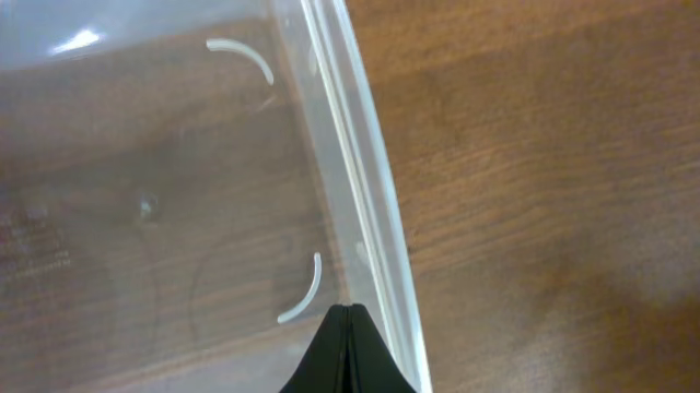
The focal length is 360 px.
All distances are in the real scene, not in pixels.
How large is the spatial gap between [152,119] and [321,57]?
0.09 metres

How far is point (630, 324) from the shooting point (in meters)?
0.19

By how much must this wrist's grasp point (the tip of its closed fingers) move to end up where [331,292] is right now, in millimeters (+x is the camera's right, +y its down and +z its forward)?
(-9, 14, 86)

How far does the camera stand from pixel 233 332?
0.18 m

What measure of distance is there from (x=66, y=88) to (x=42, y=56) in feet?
0.07

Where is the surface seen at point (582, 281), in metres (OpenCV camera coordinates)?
(0.125, 0.045, 0.190)

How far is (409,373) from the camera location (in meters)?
0.18

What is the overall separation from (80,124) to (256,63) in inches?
3.69

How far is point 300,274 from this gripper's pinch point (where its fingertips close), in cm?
8.9

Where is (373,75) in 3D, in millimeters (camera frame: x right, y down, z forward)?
(12, -65, 189)

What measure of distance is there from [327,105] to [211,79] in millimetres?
61

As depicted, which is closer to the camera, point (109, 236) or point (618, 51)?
point (109, 236)

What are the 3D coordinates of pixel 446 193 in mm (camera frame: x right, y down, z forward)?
(51, -2, 188)

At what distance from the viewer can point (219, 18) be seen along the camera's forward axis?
185 mm

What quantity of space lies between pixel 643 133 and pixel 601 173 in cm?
3.5

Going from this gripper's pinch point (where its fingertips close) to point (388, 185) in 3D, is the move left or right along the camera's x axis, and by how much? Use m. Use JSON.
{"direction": "right", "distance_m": 0.021}

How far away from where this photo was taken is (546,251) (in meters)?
0.19

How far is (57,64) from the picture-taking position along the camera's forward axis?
0.586 ft

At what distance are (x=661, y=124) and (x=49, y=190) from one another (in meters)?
0.33

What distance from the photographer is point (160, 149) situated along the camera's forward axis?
18.0 cm

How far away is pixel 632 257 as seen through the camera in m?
0.19

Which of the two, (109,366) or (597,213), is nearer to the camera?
(109,366)

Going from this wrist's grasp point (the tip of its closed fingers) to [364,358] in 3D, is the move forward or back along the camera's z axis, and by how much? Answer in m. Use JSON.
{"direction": "back", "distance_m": 0.031}

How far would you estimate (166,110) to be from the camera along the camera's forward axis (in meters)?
0.18
